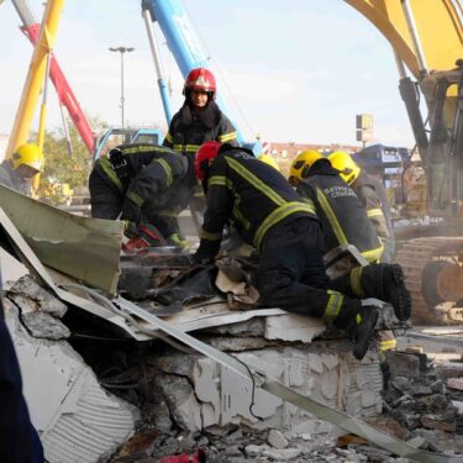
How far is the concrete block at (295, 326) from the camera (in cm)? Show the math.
Opposite edges: (264, 325), (325, 330)
Actual size ≈ 35.3 cm
Apparent size = sqrt((325 - 264)^2 + (330 - 325)^2) = 61 px
Focal length ≈ 840 px
Distance = focal length * actual size / apparent size = 840 * 35.3 / 61 = 486.1 cm
